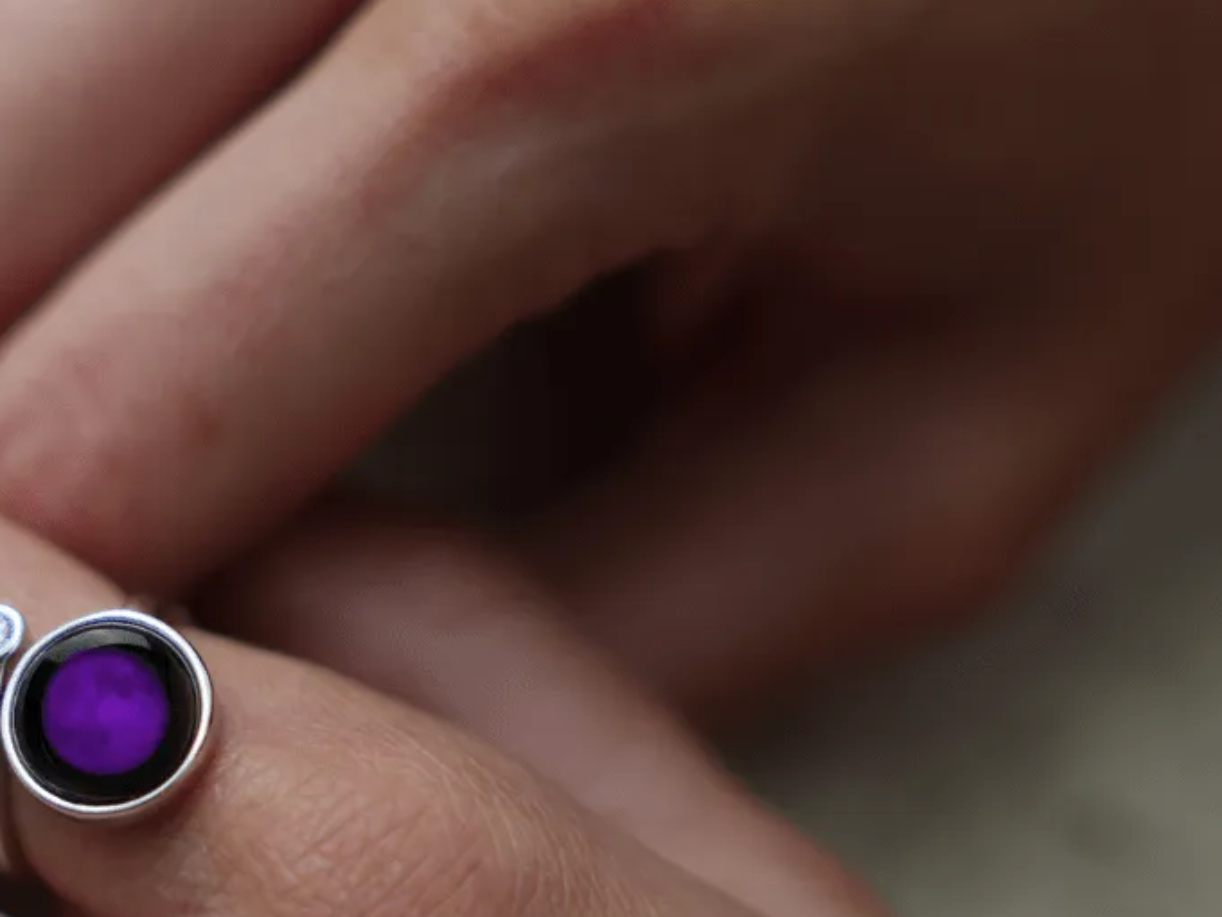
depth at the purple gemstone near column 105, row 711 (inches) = 7.1
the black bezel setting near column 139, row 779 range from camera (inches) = 7.1
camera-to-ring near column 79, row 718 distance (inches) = 7.1
